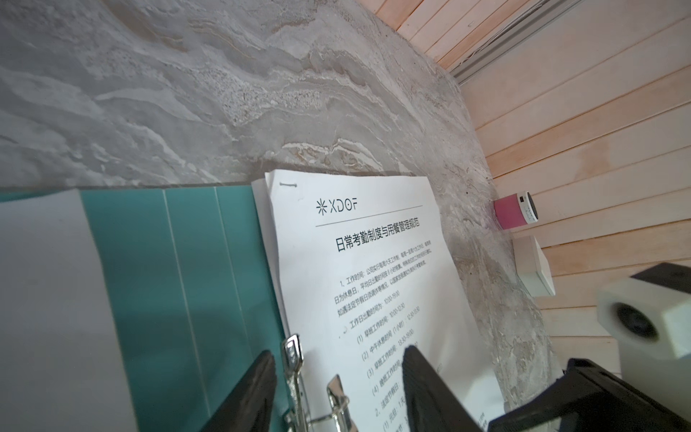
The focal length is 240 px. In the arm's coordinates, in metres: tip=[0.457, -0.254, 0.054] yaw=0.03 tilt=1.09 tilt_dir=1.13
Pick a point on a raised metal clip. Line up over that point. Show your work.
Raised metal clip: at (293, 355)
Going straight down, the gripper lands at: (303, 360)
Offset right in the image ≈ -0.005 m
Offset up in the image ≈ 0.002 m
Image right, in the arm's axes = (cos(yaw), sin(yaw)) = (cos(0.03), sin(0.03)) = (1.000, 0.030)
Image up, in the arm's axes = (-sin(yaw), cos(yaw)) = (-0.030, 1.000)
Move = offset right × image right + offset up × image up = -0.005 × (1.000, 0.030) + 0.002 × (-0.030, 1.000) = (-0.005, 0.002) m
Goal = tip + move = (0.457, -0.254) + (-0.005, 0.002) = (0.452, -0.252) m
Distance to move = √((-0.005)² + 0.002²) = 0.005 m
Lined up already (within 0.02 m)? 0.005 < 0.02, so yes
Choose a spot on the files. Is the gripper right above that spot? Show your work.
Files: at (373, 262)
Going straight down, the gripper lands at: (303, 360)
Offset right in the image ≈ 0.066 m
Offset up in the image ≈ 0.058 m
Image right, in the arm's axes = (cos(yaw), sin(yaw)) = (cos(0.03), sin(0.03)) = (1.000, 0.030)
Image up, in the arm's axes = (-sin(yaw), cos(yaw)) = (-0.030, 1.000)
Move = offset right × image right + offset up × image up = 0.066 × (1.000, 0.030) + 0.058 × (-0.030, 1.000) = (0.064, 0.060) m
Goal = tip + move = (0.457, -0.254) + (0.064, 0.060) = (0.521, -0.194) m
Distance to move = √(0.064² + 0.060²) = 0.088 m
Lined up (within 0.02 m)? 0.088 ≥ 0.02, so no
